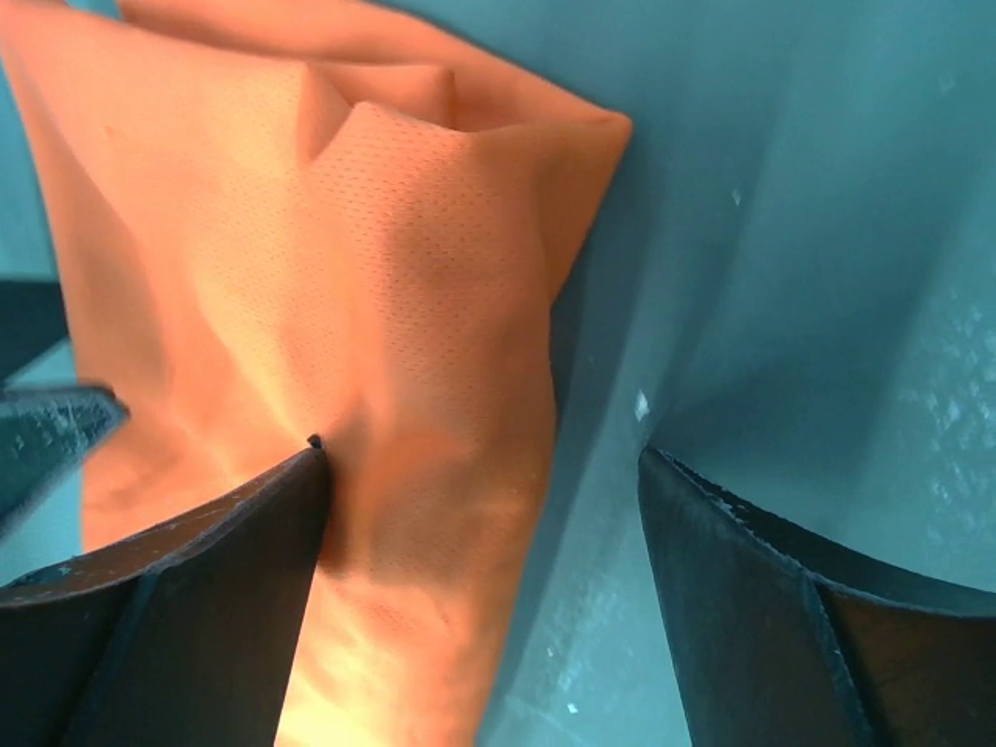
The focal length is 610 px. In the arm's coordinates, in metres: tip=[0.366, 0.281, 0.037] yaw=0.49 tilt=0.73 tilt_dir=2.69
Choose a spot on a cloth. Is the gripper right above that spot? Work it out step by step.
Cloth: at (319, 209)
Going straight down, the gripper lands at: (482, 461)
Gap right in the image ~ -0.024 m
Gap up in the image ~ 0.059 m
Image right, in the arm's axes = (cos(yaw), sin(yaw)) = (cos(0.49), sin(0.49)) = (0.882, 0.471)
Image up, in the arm's axes = (-sin(yaw), cos(yaw)) = (-0.471, 0.882)
Move = gap right * image right + gap up * image up = -0.024 * (0.882, 0.471) + 0.059 * (-0.471, 0.882) = (-0.049, 0.041) m
Target = tip + move = (0.366, 0.281) + (-0.049, 0.041) = (0.317, 0.322) m
Length of the move = sqrt((-0.049)**2 + 0.041**2) = 0.064 m
Lined up (within 0.02 m)? 0.064 >= 0.02, so no
